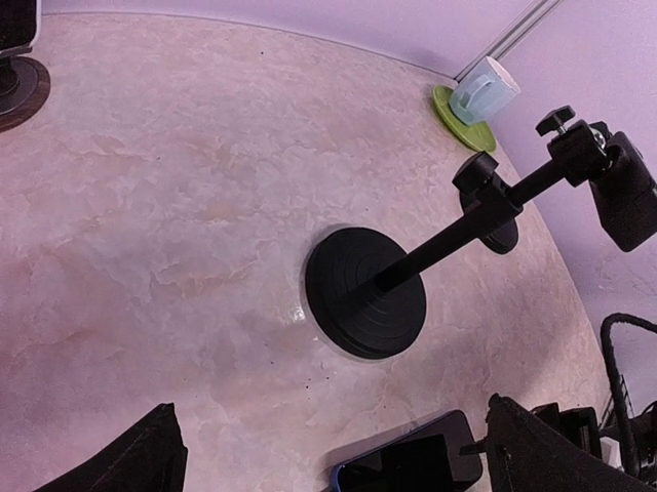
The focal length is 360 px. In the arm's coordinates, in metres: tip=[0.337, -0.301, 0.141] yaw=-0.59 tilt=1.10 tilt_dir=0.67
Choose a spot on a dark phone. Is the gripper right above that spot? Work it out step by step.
Dark phone: pixel (423, 461)
Spot straight below the gripper: (221, 433)
Gap right in the image: about 0.155 m
Gap up in the image: about -0.023 m
Image right, in the arm's axes = (cos(yaw), sin(yaw)) = (cos(-0.59), sin(-0.59)) = (0.831, -0.556)
Image up, in the arm's axes = (-sin(yaw), cos(yaw)) = (0.556, 0.831)
Move = gap right * image right + gap up * image up = 0.155 * (0.831, -0.556) + (-0.023) * (0.556, 0.831) = (0.116, -0.105) m
New position = tip + move = (0.337, -0.301) + (0.116, -0.105) = (0.453, -0.406) m
Length of the move = sqrt(0.116^2 + (-0.105)^2) = 0.156 m
Lined up (within 0.02 m)? 0.156 >= 0.02, so no
